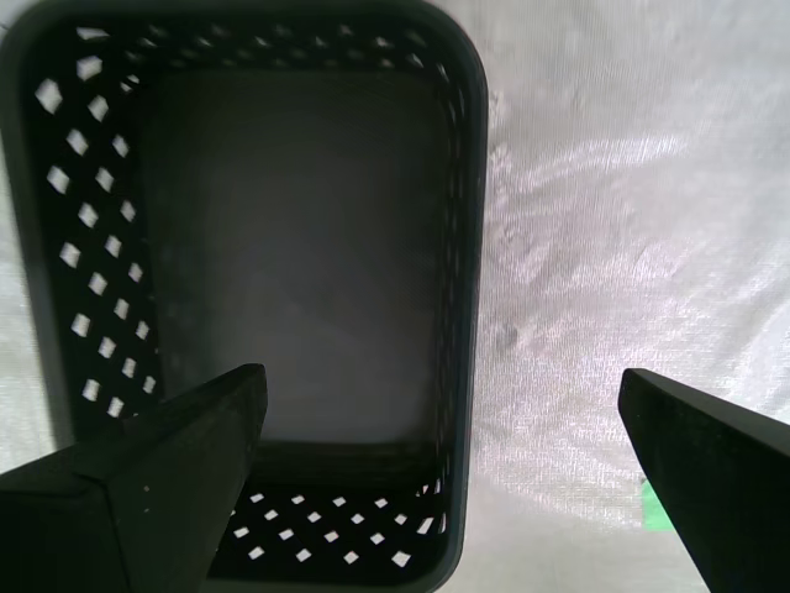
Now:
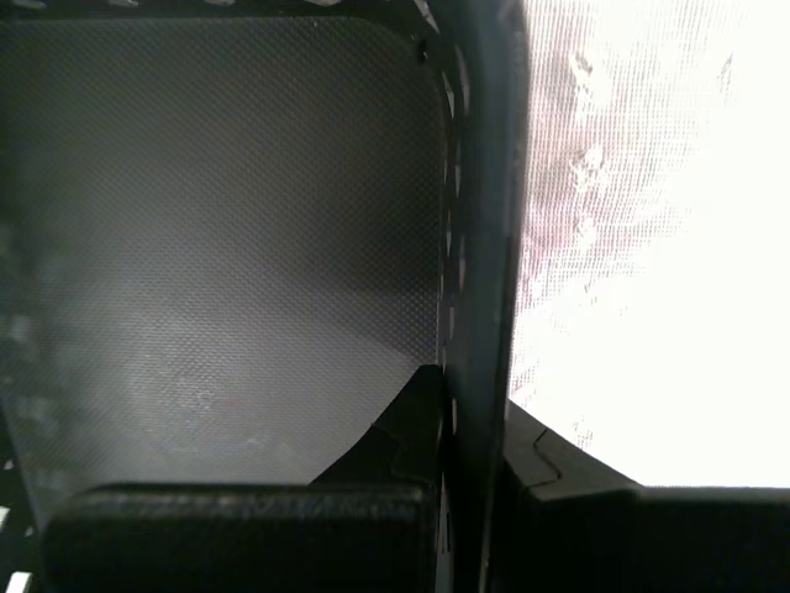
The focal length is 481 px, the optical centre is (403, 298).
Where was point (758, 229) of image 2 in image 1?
[635, 190]
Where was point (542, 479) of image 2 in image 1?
on the gripper
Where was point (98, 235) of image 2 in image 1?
[239, 195]
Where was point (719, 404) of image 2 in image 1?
[624, 306]
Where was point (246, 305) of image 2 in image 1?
[326, 239]
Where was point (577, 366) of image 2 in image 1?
[531, 279]
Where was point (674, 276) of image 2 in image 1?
[587, 219]
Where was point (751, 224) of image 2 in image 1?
[630, 187]
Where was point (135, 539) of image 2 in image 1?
on the gripper
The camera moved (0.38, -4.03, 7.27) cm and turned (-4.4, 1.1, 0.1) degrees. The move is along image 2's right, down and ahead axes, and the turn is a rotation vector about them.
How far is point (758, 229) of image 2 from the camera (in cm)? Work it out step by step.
In image 1: (635, 190)
Lens distortion: small
With the camera's turn undone = (635, 190) rotated by (4.4, -1.1, -0.1) degrees = (628, 151)
Disparity in x = 628 - 758 = -130 px
Pixels from centre = 628 - 403 = 225 px
Depth = (focal length × move right - pixels from centre × move ahead) / disparity = (481 × 0.38 - 225 × 7.27) / (-130) = (182.78 - 1635.75) / (-130) = -1452.97 / (-130) = 11.2 cm
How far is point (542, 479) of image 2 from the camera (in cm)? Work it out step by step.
In image 1: it moves with the camera, so can't triangulate
Depth ≈ 5.9 cm
